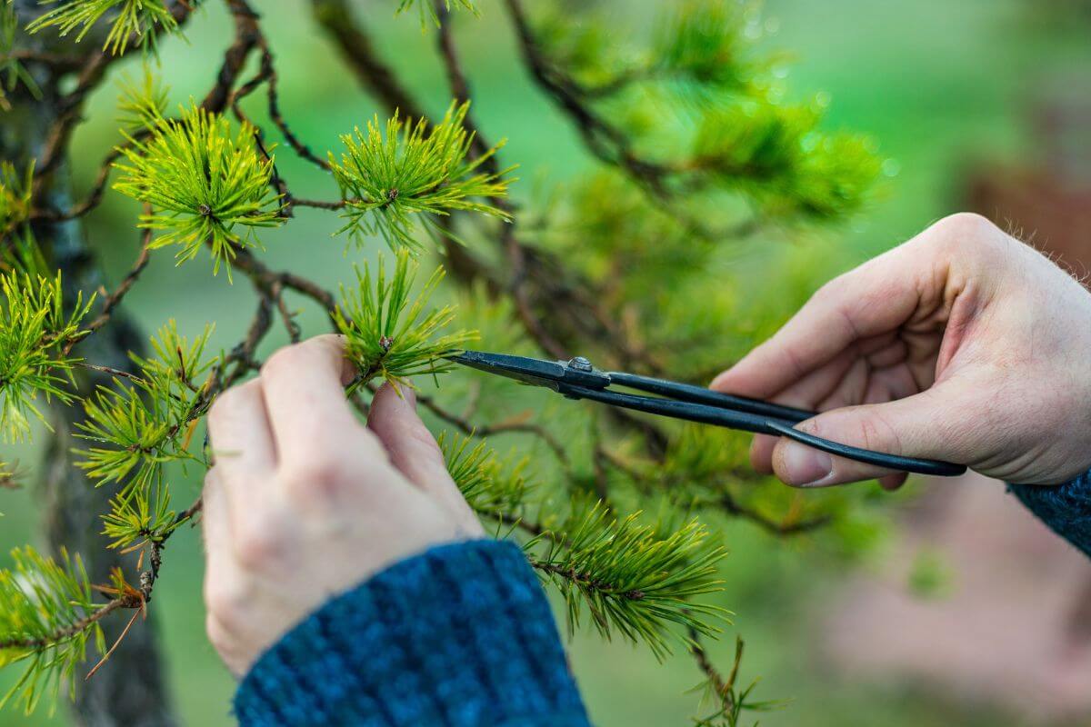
What is the real-world size of the scissors at x=686, y=403 at its longest?
Options: 18 cm | 9 cm | 40 cm

18 cm

Range to the scissors at x=686, y=403?
Options: 78 cm | 151 cm | 40 cm

40 cm

